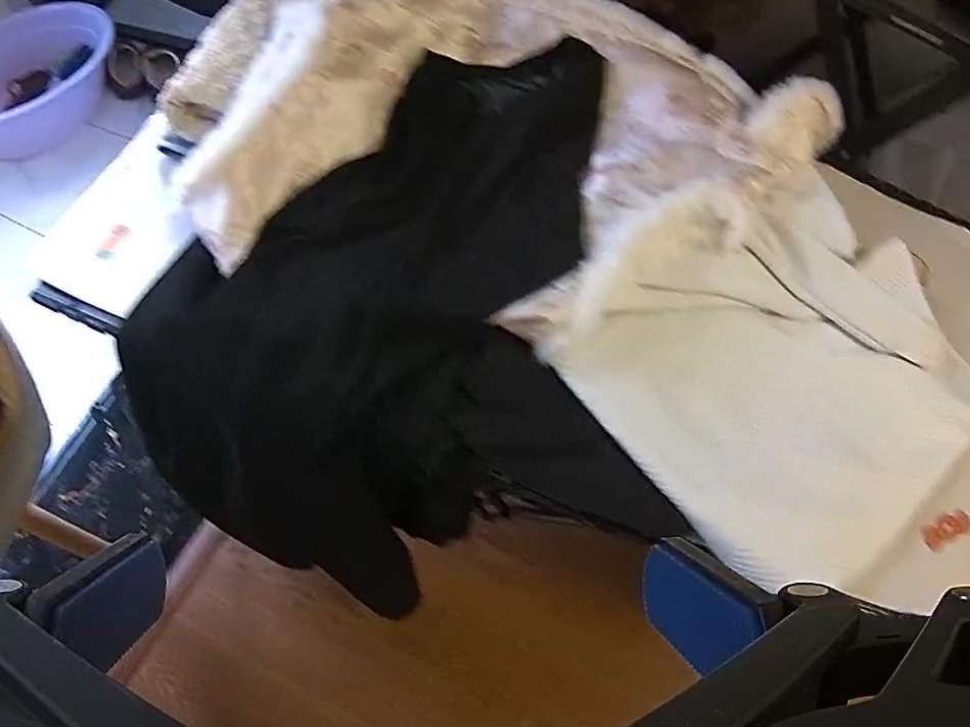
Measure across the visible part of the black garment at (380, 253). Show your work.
Physical size: about 46.4 cm
Edge pixels: (237, 538), (475, 67)
Size in the image = sqrt((475 - 237)^2 + (538 - 67)^2) = 528 px
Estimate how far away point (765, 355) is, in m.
0.52
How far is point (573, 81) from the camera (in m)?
0.64
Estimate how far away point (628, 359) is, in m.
0.51
